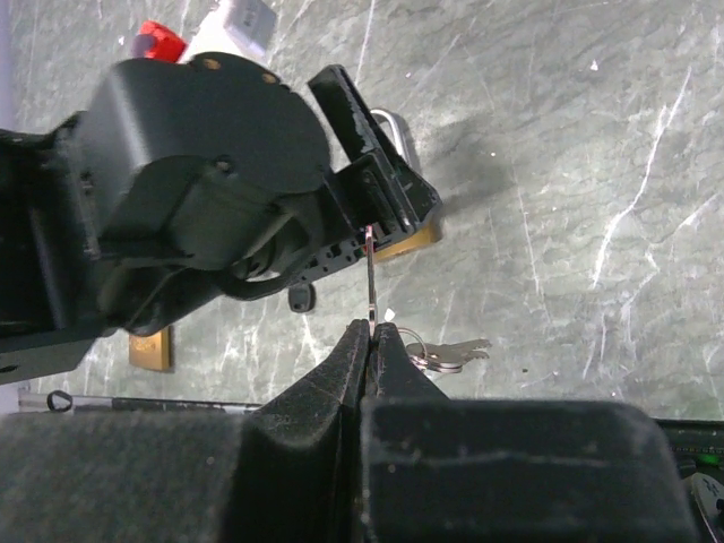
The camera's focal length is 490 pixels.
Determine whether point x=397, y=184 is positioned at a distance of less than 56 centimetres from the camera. Yes
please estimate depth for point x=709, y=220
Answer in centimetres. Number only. 25.2
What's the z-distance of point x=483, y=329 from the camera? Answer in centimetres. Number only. 33.2
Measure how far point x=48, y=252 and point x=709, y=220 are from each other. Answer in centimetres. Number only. 30.6
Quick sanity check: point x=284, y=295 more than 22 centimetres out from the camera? Yes
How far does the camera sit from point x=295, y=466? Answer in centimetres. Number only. 4.6
